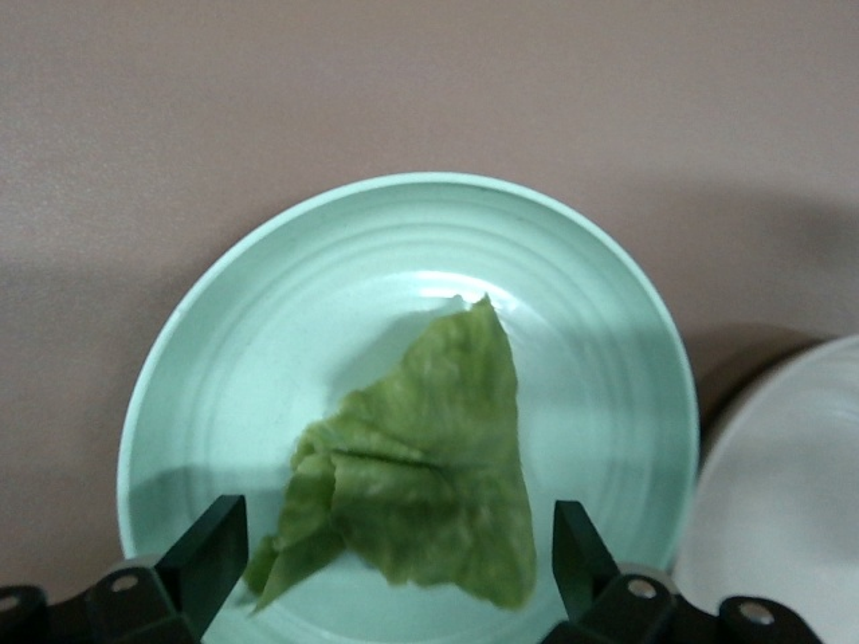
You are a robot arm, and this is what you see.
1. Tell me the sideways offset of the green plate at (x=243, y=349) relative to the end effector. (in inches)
From here, 2.1 inches left.
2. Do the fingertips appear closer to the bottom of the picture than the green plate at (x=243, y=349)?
Yes.
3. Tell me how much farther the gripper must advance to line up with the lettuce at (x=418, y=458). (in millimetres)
14 millimetres more.
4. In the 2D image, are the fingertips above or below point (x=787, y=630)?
The fingertips appear above point (x=787, y=630) in the 2D image.
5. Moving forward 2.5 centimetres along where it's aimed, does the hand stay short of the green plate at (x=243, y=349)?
no
